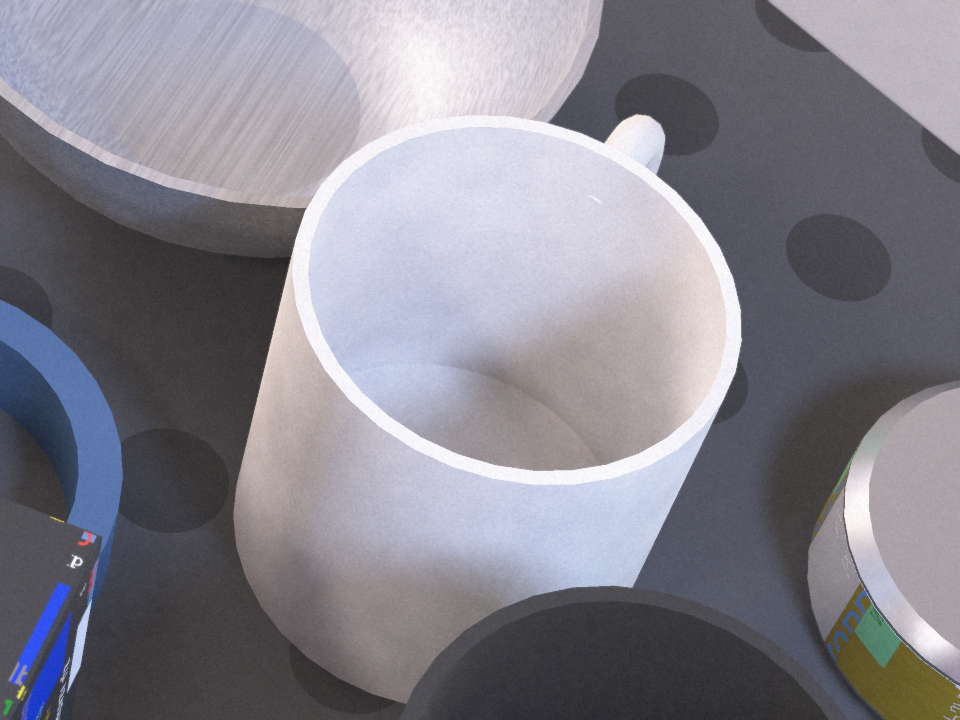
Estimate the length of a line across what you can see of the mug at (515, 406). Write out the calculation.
Actual span ≈ 8.6 cm
Endpoints: (269, 348), (697, 450)
Apparent span = √((697 − 269)² + (450 − 348)²) = 440 px
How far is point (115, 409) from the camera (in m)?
0.58
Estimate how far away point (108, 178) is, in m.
0.55
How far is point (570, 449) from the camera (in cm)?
59.9
